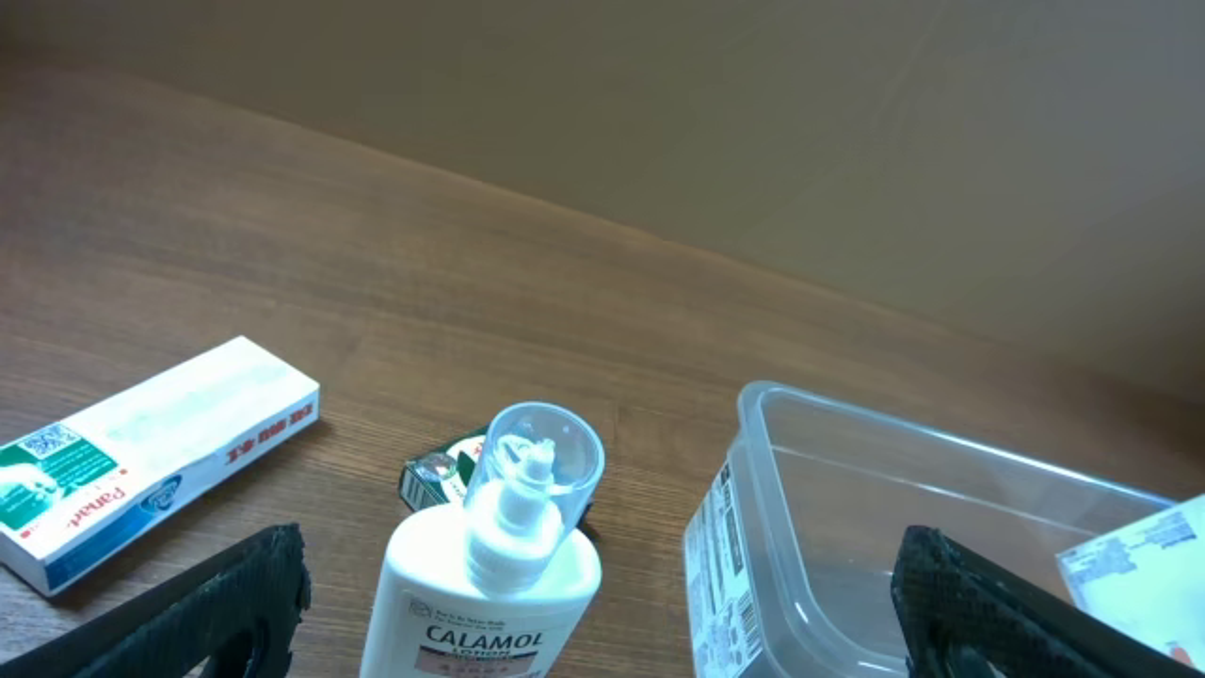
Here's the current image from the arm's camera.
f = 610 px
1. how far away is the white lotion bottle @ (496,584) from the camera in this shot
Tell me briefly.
Its depth is about 15.4 centimetres.
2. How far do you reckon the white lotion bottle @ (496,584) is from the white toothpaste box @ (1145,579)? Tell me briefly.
I get 33.4 centimetres.
